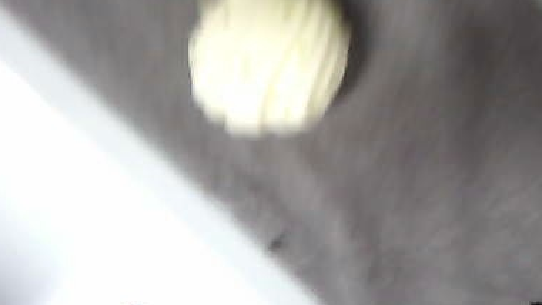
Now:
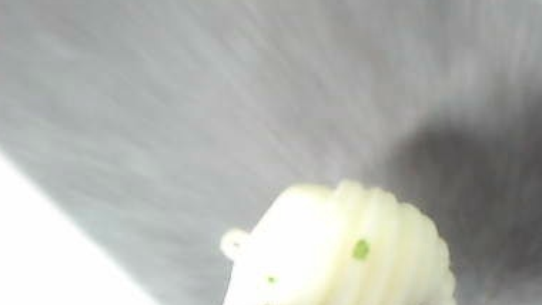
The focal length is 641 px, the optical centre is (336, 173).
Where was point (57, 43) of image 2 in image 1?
out of view
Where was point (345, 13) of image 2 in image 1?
out of view
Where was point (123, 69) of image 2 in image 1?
out of view
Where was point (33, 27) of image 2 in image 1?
out of view
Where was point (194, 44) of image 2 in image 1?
out of view
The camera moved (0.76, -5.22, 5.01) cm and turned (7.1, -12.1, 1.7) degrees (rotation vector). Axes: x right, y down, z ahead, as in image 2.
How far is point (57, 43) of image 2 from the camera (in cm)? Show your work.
In image 1: out of view, so can't triangulate
Depth ~ 19.6 cm
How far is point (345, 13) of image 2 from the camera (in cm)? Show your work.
In image 1: out of view, so can't triangulate
Depth ~ 17.5 cm
